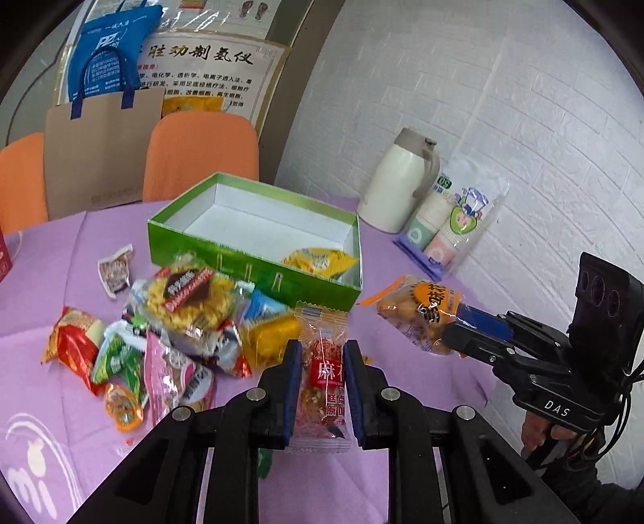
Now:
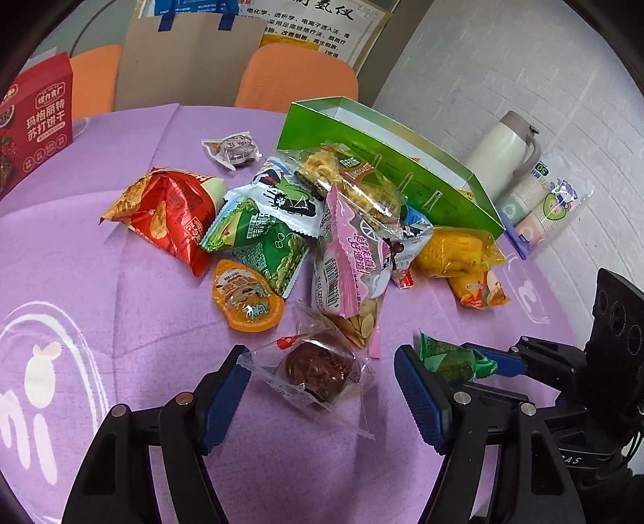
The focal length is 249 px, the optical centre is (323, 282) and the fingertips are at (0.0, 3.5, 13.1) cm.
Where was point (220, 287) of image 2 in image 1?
[108, 404]
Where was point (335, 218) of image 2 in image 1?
[149, 358]
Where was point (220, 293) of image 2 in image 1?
[109, 408]
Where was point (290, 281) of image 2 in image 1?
[145, 395]
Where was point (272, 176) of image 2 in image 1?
[129, 311]
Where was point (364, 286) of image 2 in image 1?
[167, 408]
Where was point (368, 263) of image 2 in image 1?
[171, 388]
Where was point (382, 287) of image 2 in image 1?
[201, 393]
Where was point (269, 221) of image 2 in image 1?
[128, 352]
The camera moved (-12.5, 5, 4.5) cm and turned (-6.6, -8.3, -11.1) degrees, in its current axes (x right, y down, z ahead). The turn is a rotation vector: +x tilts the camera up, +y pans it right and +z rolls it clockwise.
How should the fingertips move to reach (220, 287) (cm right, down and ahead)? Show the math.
In image 1: (108, 404)
Lens distortion: too large to triangulate
Depth by eye ≈ 12.5 cm
Right of the camera ≈ -5.5 cm
Down from the camera ≈ 0.3 cm
Offset = (right, down, depth) − fingertips = (-5.5, 0.3, 12.5) − (0.0, 3.5, 13.1) = (-5.5, -3.2, -0.6) cm
Would closing now pinch that exact spot? no
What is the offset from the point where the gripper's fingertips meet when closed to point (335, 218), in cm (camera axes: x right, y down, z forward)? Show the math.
In image 1: (149, 358)
Lens distortion: too large to triangulate
Depth by eye ≈ 13.0 cm
Right of the camera ≈ 0.7 cm
Down from the camera ≈ -3.5 cm
Offset = (right, down, depth) − fingertips = (0.7, -3.5, 13.0) − (0.0, 3.5, 13.1) = (0.7, -7.0, -0.1) cm
Would closing now pinch that exact spot? no
